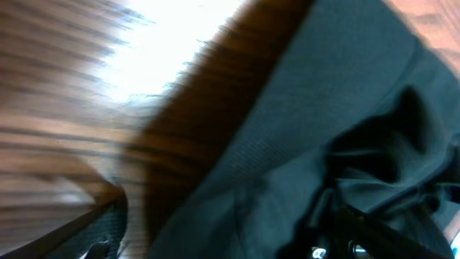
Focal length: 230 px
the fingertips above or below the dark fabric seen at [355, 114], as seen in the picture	below
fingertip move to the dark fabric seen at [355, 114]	right 0.065 m, up 0.027 m, forward 0.041 m
